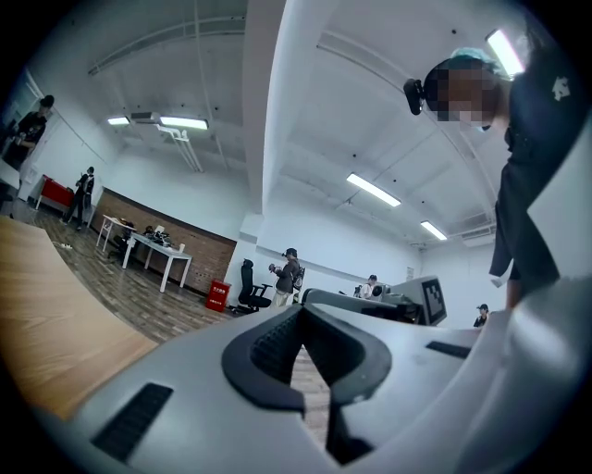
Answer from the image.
Give me the range from the camera to point [230, 123]. No need to be exact. Don't use digits.
Answer: two hundred twelve centimetres
closer to camera: point [232, 147] or point [273, 140]?
Answer: point [273, 140]
dist point [230, 123] to point [232, 147]? No need to be exact. Don't use digits.
Answer: sixty-two centimetres
Estimate the distance from the camera to point [181, 323]. No need to be exact. Don't use digits.
Answer: one hundred thirty-four centimetres
How far apart, point to point, are point [375, 180] and point [388, 248]? No need to be exact. Don't use digits.
Answer: two hundred thirty-nine centimetres
Is point [388, 248] located more distant from the camera compared to point [264, 168]? (yes/no)
Answer: yes
Depth to point [375, 180], please. No need to be exact. Don't use digits.
Answer: two hundred sixty-eight centimetres
How far are point [273, 140] and point [264, 168] from each other? No need to be exact. Don't use digits.
Answer: thirty-six centimetres
